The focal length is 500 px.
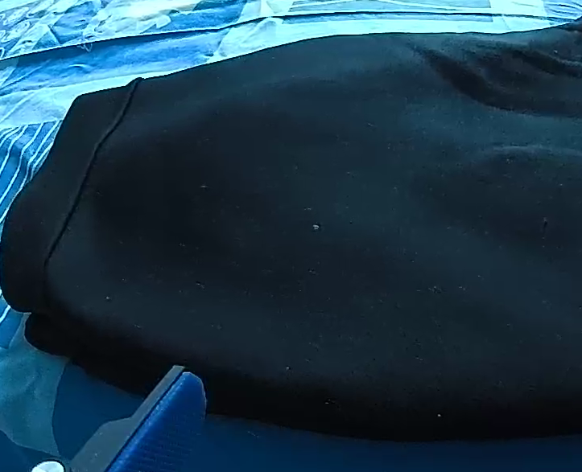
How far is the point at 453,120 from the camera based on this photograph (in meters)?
0.20

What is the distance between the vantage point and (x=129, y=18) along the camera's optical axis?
1.272 feet

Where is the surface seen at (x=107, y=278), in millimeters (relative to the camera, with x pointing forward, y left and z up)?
(179, 70, -16)

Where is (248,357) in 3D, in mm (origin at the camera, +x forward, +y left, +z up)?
(154, 14, -38)

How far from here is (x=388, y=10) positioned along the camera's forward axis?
0.31 meters

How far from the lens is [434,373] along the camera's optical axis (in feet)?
0.46

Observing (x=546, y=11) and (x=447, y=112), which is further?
(x=546, y=11)

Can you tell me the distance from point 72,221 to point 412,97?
0.16 m

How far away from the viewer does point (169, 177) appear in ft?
0.66

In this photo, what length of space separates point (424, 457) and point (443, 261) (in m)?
0.07

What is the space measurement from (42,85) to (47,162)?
17.0 cm

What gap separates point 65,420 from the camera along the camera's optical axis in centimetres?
18.0

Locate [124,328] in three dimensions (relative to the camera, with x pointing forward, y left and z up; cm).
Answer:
(16.6, 6.0, -3.2)

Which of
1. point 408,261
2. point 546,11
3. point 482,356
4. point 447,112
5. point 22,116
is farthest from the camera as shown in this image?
point 22,116

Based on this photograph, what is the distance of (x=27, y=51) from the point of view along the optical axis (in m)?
0.40

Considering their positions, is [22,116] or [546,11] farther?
[22,116]

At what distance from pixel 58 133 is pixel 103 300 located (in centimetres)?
11.5

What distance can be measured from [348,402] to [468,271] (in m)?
0.06

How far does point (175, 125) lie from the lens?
0.717ft

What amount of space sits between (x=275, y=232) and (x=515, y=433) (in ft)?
0.35

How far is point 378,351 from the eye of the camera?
0.482ft

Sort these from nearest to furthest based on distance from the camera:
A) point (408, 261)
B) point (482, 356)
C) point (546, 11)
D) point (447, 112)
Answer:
point (482, 356) < point (408, 261) < point (447, 112) < point (546, 11)

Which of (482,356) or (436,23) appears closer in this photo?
(482,356)
